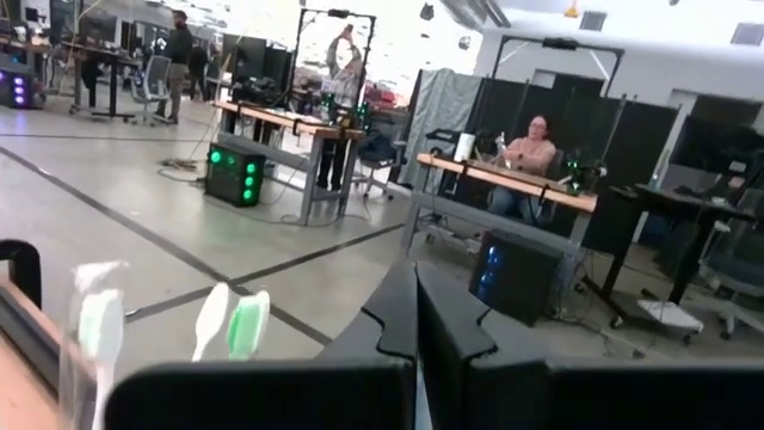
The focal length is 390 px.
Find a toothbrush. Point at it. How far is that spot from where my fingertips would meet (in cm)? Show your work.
Where the fingertips would meet: at (417, 277), depth ≈ 10.9 cm
Toothbrush: at (251, 314), depth ≈ 19.0 cm
Ahead = object depth − fingertip depth = 19.0 − 10.9 = 8.1 cm
Right of the fingertips ≈ -7.4 cm
Down from the fingertips ≈ 3.2 cm
Distance = √(ahead² + right² + down²) = √(8.1² + (-7.4)² + 3.2²) = 11.4 cm
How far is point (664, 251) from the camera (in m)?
4.067
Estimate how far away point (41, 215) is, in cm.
248.7
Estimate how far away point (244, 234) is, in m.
2.885
